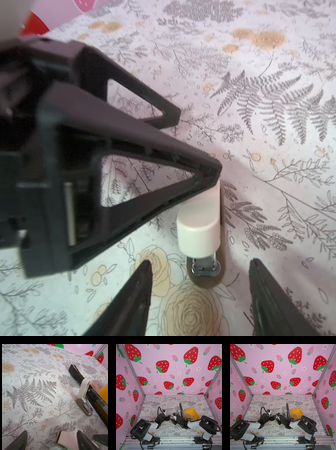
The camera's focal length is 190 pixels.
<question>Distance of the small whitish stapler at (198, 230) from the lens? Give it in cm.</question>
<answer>10.3 centimeters</answer>
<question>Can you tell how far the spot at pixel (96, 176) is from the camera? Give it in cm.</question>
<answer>7.4 centimeters</answer>
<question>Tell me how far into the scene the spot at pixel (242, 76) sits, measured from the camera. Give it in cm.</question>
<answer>21.9 centimeters</answer>
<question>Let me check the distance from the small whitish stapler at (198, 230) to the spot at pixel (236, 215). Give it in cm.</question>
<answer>5.6 centimeters</answer>
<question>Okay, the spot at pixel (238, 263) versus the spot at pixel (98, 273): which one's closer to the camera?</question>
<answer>the spot at pixel (238, 263)</answer>
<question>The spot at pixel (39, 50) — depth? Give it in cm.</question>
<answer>9.5 centimeters</answer>
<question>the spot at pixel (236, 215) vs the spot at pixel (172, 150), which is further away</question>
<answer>the spot at pixel (236, 215)</answer>
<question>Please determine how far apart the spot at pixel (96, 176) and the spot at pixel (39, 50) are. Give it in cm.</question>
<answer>6.5 centimeters</answer>
